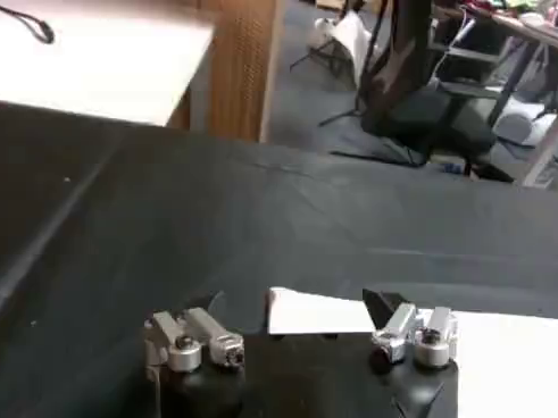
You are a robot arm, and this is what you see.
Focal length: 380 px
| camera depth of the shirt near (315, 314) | 25.1 cm |
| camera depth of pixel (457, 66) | 338.1 cm |
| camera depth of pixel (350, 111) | 261.4 cm |
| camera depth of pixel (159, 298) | 24.9 cm |
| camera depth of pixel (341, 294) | 27.2 cm |
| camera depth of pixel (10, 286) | 23.9 cm |
